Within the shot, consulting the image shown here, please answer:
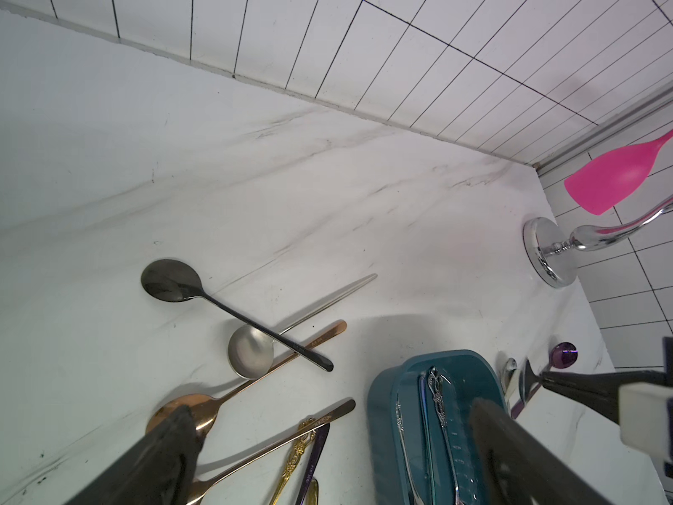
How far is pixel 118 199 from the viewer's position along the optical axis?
270 mm

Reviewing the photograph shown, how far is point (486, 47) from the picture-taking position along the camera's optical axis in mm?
424

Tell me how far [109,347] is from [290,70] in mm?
365

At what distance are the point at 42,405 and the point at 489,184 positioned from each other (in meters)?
0.735

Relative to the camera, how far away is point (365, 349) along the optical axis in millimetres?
348

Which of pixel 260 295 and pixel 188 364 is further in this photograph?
pixel 260 295

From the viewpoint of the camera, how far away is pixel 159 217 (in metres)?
0.283

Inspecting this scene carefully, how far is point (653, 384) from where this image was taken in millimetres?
200

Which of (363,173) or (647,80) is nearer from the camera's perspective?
(363,173)

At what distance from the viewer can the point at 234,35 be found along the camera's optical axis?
32.9 cm

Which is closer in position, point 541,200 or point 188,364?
point 188,364

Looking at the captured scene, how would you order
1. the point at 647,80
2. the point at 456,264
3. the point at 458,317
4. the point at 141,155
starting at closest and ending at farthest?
the point at 141,155 → the point at 458,317 → the point at 456,264 → the point at 647,80

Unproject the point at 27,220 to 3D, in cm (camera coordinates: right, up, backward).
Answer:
(-26.2, 2.5, -23.1)

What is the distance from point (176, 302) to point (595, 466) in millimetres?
699

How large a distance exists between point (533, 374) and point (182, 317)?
1.780 feet

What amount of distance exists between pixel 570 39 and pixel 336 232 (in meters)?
0.451

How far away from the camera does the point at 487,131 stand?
604mm

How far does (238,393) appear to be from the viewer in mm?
266

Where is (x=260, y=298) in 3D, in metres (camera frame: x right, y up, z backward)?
(-0.083, -0.047, -0.306)

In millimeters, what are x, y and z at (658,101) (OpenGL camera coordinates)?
(640, 284, -584)

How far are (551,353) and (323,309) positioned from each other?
45.5 cm

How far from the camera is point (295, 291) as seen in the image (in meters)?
0.328

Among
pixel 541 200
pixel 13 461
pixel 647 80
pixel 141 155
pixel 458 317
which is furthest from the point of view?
pixel 541 200
